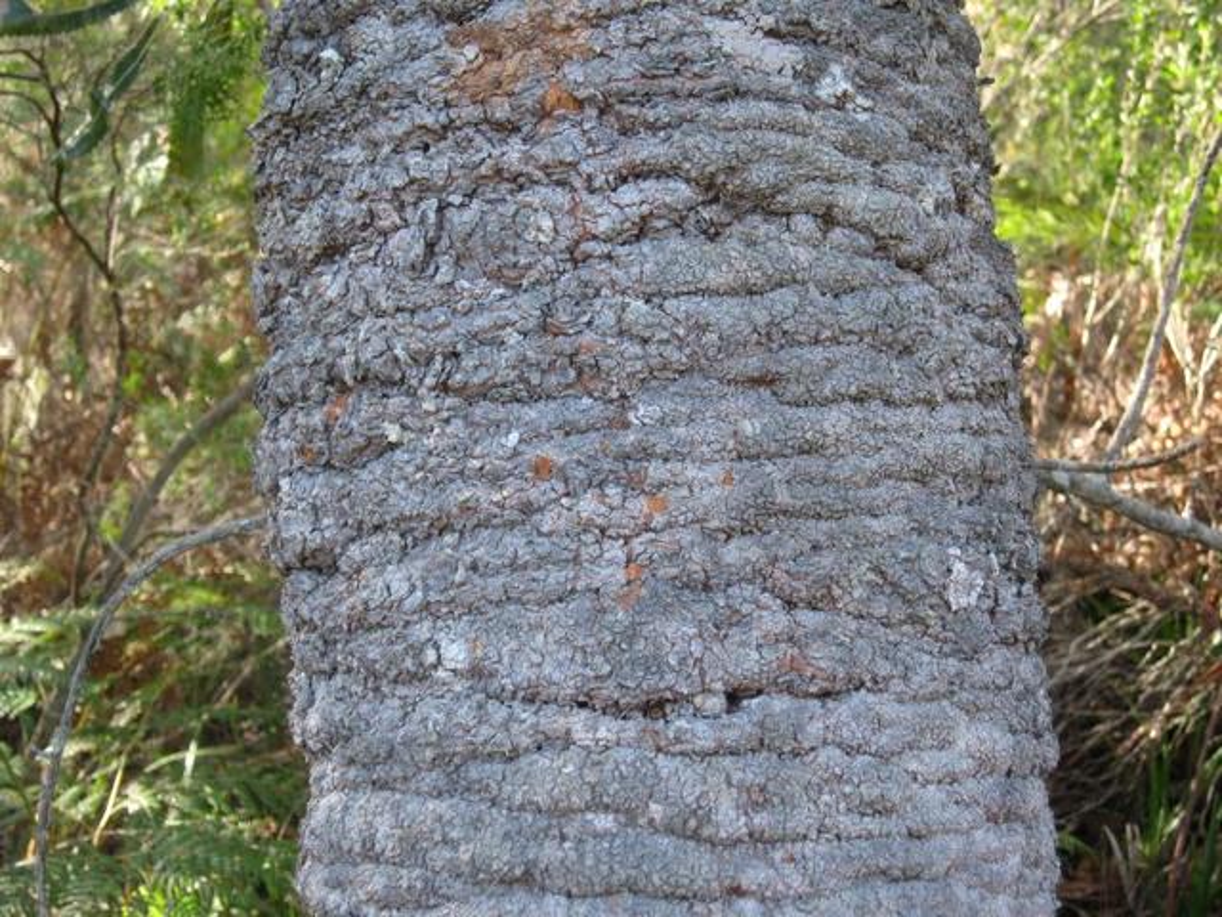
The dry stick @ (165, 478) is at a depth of 131.8 centimeters.
